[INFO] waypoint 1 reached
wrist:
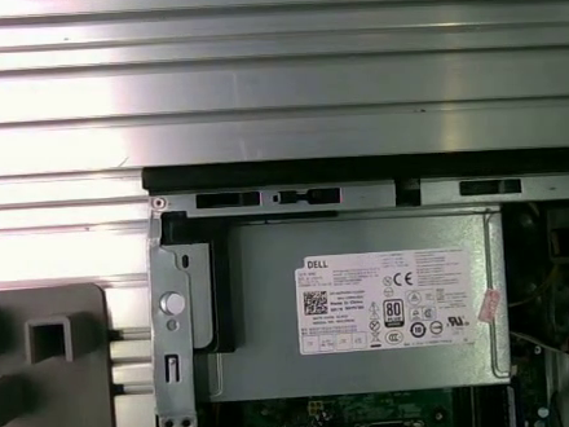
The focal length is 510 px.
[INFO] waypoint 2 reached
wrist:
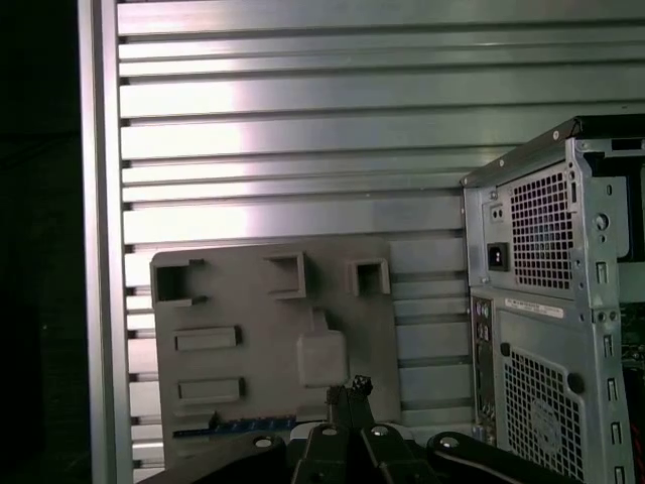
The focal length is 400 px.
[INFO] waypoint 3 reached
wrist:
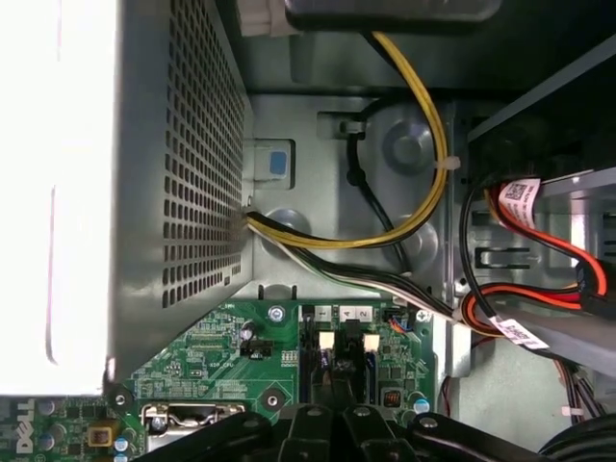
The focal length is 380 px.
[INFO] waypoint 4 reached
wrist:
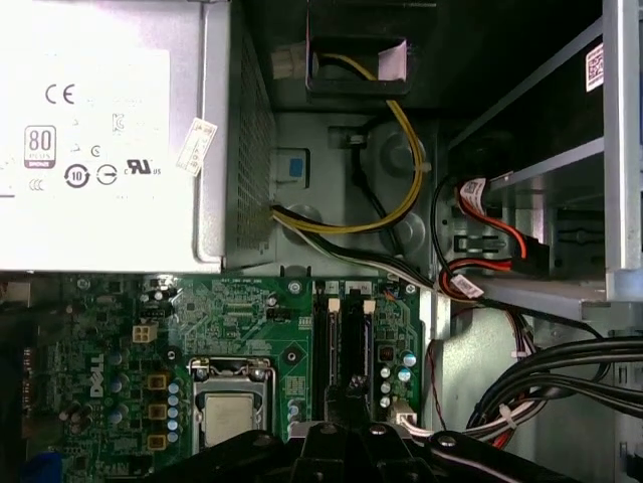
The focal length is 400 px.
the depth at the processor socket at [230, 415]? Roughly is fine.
24 cm
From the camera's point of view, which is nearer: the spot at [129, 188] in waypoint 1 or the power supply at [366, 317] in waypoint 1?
the power supply at [366, 317] in waypoint 1
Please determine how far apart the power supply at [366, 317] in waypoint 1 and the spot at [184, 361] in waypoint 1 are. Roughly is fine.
8 cm
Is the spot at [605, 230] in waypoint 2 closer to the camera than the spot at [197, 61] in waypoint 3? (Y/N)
N
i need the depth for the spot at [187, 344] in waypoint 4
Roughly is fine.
25 cm
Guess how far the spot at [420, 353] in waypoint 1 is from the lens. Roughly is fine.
22 cm
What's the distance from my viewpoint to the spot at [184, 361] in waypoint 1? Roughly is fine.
20 cm
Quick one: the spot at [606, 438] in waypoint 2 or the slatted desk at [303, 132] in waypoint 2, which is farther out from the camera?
the slatted desk at [303, 132] in waypoint 2
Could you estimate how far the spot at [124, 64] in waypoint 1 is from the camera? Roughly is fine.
39 cm
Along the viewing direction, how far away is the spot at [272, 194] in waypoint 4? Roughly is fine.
24 cm
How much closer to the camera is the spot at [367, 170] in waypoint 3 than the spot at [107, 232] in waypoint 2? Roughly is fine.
17 cm
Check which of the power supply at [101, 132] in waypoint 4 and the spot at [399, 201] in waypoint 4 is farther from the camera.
the spot at [399, 201] in waypoint 4
